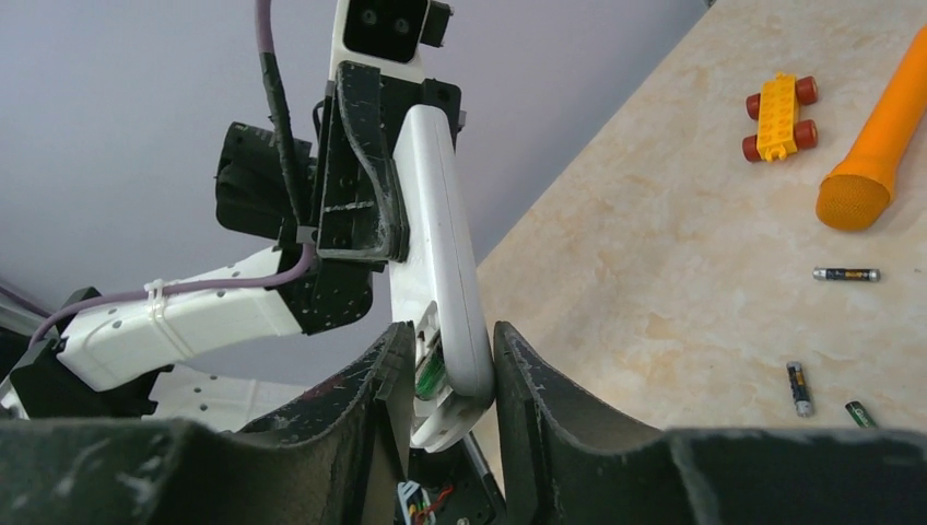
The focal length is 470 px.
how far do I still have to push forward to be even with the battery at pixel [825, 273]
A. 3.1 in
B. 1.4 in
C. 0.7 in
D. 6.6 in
D.

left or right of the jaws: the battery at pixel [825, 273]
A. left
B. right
B.

